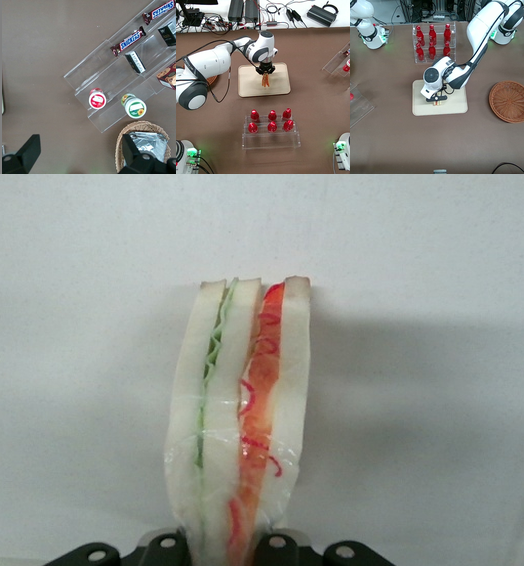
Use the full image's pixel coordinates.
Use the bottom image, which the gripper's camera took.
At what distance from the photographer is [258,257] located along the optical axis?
19.5 centimetres

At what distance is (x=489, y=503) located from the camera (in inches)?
8.91

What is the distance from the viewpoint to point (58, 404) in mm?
222

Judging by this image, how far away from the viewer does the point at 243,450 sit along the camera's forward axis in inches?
5.08

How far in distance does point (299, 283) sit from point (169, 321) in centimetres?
7.0

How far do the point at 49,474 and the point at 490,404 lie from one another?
0.834 feet

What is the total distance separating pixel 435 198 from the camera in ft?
0.602

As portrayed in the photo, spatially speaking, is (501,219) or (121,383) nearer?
(501,219)

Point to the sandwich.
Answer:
(241,440)

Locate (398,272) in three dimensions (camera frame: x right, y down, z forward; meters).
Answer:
(0.066, -0.047, 0.193)

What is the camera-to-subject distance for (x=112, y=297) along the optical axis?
204mm

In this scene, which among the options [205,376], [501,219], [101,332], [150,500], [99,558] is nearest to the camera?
[99,558]

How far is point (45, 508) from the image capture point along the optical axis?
0.795 feet

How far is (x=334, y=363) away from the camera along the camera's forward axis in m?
0.208

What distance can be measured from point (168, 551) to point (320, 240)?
0.149 metres

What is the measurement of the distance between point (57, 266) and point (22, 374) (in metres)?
0.065

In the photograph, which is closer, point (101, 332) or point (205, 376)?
point (205, 376)

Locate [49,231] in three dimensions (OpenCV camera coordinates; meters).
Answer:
(-0.104, -0.068, 0.196)
